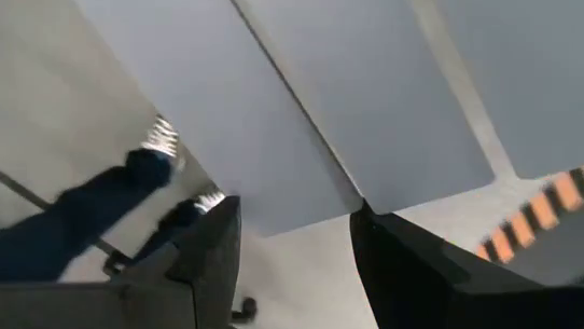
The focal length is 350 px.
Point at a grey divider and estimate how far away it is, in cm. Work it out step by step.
Position in the image: (321, 3)
Edge pixels: (302, 101), (416, 27)
Size in the image = sqrt((416 - 302)^2 + (101 - 27)^2) = 136 px
True size ≈ 3.3 cm
Distance from the camera = focal length * true size / size in the image = 350 * 3.3 / 136 = 8.5 cm
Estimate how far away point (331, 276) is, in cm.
102.7
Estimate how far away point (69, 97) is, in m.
1.145
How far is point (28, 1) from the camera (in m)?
1.059
